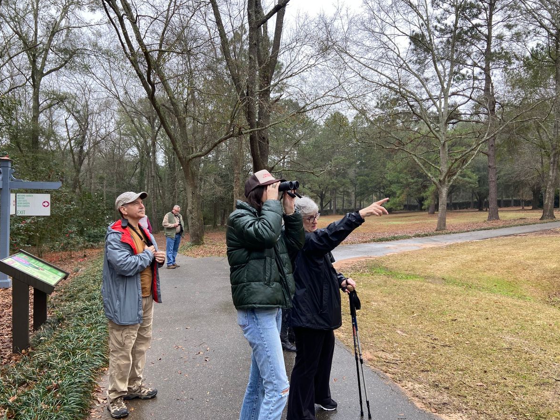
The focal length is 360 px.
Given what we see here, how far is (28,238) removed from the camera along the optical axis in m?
12.5

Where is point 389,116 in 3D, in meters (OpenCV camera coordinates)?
(5.99, -5.09, 19.78)

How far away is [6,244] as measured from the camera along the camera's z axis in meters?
7.53

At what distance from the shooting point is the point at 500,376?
12.0 ft

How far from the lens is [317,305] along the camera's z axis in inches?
106

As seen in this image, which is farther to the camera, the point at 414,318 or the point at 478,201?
the point at 478,201

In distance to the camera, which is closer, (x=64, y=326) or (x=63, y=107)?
(x=64, y=326)

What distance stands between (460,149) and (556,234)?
16.8m

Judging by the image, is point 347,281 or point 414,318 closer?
point 347,281

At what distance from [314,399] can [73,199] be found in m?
16.6

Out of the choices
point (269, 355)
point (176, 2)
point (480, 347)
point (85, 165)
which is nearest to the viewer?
point (269, 355)

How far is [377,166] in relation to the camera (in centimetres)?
4768

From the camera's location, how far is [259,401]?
2433 mm

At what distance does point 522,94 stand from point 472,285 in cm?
1800

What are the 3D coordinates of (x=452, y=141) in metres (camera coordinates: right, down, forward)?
(15.81, -6.26, 33.28)

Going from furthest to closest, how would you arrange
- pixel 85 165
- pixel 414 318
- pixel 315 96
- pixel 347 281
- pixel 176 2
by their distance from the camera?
pixel 85 165
pixel 315 96
pixel 176 2
pixel 414 318
pixel 347 281

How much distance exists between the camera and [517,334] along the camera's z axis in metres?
4.97

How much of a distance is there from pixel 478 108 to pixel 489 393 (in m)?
22.4

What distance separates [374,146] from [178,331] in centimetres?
1837

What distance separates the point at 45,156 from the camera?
16.1 metres

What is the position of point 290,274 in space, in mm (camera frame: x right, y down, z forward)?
(69, 427, 2402)

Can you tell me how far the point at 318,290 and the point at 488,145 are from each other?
27.3 meters

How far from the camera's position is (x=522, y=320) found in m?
5.65
